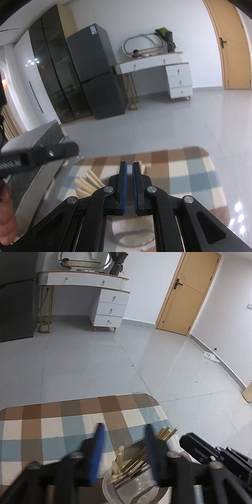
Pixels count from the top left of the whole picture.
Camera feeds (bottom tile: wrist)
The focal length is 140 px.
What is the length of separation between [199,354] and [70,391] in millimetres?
2128

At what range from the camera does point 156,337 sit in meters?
2.10

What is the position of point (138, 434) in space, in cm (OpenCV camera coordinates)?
(3.8, 16.5, 39.6)

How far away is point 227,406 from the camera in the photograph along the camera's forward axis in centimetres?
128.2

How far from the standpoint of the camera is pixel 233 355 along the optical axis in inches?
78.08

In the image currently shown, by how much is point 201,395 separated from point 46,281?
1864 mm

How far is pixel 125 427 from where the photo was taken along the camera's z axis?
0.40 meters

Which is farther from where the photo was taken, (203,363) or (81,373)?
(203,363)

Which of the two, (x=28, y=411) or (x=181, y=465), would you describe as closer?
(x=181, y=465)

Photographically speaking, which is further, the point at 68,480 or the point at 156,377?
the point at 156,377

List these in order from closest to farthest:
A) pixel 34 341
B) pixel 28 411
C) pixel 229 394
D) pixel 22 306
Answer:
pixel 28 411
pixel 22 306
pixel 34 341
pixel 229 394

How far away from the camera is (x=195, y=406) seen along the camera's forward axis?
1.12 meters

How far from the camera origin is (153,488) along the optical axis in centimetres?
20.4

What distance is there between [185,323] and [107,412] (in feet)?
9.20

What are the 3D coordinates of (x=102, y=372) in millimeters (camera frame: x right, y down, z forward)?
(-187, -46, 1120)

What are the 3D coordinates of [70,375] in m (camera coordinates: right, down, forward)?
(-0.407, -0.022, 0.999)

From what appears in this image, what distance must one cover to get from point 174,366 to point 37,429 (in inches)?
58.70

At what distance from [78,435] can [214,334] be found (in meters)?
2.85

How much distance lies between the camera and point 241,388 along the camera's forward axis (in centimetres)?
182.4

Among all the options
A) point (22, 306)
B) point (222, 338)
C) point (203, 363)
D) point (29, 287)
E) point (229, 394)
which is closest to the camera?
point (29, 287)

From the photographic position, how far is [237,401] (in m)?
1.45

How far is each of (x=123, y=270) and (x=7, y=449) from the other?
212.4cm

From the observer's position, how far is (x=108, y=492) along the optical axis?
20.7 centimetres
